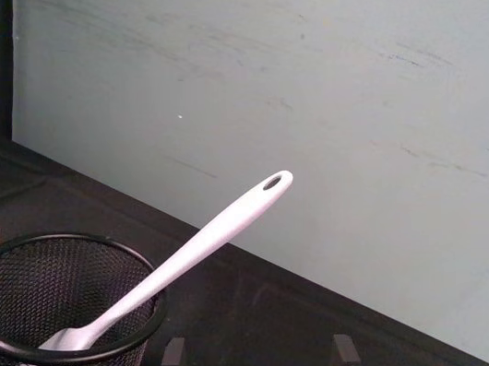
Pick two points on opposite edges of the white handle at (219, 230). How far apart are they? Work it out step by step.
Actual span ≈ 12.9 cm
Opposite edges: (93, 331), (291, 173)
Span in pixels = √((291 - 93)² + (331 - 173)²) = 253 px
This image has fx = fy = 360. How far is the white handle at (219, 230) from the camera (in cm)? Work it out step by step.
Depth = focal length · actual span / span in pixels = 360 · 12.9 / 253 = 18.4 cm
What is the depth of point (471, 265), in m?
0.673
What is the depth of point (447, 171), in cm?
62.7
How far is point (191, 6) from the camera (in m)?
0.656
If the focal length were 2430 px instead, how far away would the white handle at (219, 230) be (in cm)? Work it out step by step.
Depth = focal length · actual span / span in pixels = 2430 · 12.9 / 253 = 123.9 cm
